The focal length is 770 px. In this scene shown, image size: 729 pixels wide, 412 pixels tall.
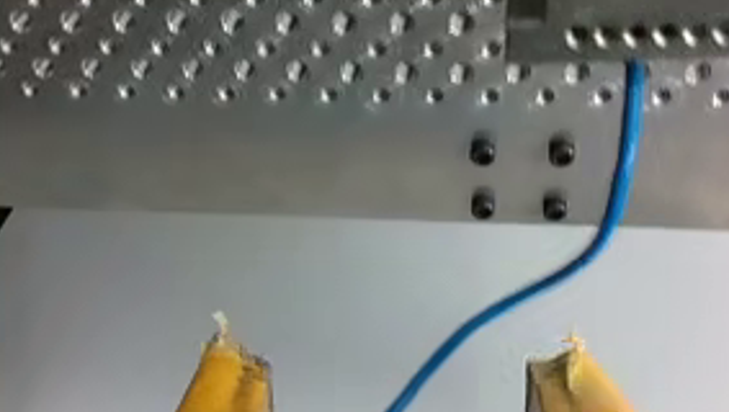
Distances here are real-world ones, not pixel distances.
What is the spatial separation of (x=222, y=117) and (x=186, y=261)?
2.118ft

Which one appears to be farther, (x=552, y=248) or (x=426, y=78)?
(x=552, y=248)

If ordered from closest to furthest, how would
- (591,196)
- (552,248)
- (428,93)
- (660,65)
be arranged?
(660,65), (428,93), (591,196), (552,248)

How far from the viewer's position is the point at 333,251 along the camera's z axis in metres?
0.917

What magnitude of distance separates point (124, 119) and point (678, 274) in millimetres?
693

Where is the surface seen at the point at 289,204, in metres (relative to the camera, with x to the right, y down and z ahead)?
(-0.033, 0.000, 0.347)

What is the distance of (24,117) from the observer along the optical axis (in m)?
0.332

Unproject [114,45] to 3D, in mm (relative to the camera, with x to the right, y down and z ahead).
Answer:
(-94, -60, 301)

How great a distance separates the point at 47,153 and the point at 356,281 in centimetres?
56.5

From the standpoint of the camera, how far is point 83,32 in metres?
0.296

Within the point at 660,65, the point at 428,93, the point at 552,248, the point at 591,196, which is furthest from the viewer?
the point at 552,248

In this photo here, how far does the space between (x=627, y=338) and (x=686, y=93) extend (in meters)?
0.590

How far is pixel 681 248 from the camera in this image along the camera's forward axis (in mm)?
862

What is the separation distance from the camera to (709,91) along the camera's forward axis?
0.273m

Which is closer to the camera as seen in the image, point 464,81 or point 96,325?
point 464,81

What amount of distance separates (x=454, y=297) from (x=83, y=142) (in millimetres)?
575

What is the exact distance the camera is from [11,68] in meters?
0.313

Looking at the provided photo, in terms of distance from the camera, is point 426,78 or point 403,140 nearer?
point 426,78

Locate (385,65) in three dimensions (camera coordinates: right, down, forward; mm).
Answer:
(8, -51, 286)

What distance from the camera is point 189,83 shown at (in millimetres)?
306

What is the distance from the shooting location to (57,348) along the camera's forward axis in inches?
34.33

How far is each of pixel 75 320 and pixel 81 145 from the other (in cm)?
61.5

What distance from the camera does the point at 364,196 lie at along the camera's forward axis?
0.337 metres
